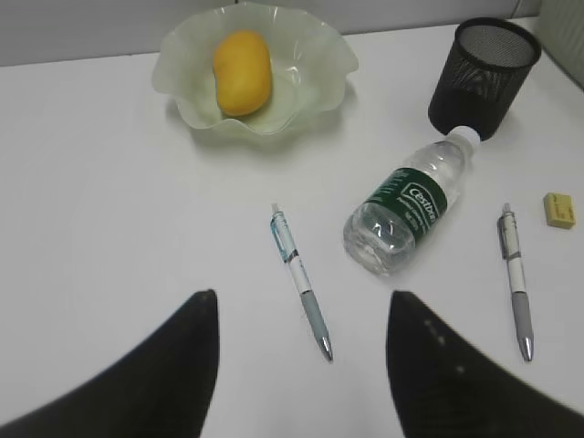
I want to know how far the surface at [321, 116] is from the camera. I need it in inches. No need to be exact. 20
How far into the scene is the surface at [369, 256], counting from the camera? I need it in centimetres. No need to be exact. 38
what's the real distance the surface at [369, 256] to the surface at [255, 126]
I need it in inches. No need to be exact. 8
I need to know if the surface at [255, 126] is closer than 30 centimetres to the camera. No.
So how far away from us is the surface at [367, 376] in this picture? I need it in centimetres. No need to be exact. 34
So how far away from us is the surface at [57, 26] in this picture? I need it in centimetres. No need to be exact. 51
